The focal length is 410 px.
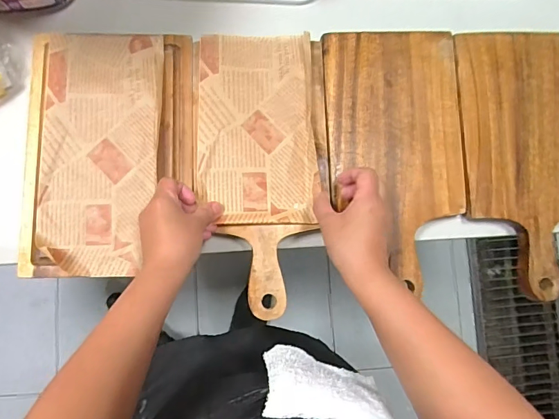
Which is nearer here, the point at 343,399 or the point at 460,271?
the point at 343,399

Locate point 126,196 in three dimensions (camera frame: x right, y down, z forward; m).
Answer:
(-0.184, -0.016, 0.482)

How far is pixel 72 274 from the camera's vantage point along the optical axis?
45.2cm

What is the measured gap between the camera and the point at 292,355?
0.434 meters

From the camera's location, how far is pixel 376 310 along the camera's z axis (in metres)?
0.382

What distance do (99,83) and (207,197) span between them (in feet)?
0.651

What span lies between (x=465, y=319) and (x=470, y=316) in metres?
0.025

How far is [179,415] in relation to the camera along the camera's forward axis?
0.399 meters

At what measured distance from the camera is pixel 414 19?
69.5 cm

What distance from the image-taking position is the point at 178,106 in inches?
20.02

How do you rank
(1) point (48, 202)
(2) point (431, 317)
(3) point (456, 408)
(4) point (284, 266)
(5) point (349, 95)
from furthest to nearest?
(4) point (284, 266) > (5) point (349, 95) > (1) point (48, 202) > (2) point (431, 317) > (3) point (456, 408)

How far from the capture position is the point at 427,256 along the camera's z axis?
137.7 centimetres

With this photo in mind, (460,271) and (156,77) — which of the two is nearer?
(156,77)

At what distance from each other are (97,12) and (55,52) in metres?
0.091

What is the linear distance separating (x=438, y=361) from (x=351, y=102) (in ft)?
1.072

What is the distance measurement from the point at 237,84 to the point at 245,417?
37.7cm

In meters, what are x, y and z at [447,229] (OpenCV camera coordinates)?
(0.222, 0.027, 0.556)

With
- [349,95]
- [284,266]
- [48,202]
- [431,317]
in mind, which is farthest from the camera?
[284,266]

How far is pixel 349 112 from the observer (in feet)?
1.734

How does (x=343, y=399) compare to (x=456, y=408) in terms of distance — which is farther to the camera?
(x=343, y=399)

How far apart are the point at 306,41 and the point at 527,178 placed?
13.14 inches

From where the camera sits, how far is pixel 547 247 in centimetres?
53.9

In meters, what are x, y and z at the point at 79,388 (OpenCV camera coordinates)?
(-0.141, 0.127, 0.280)
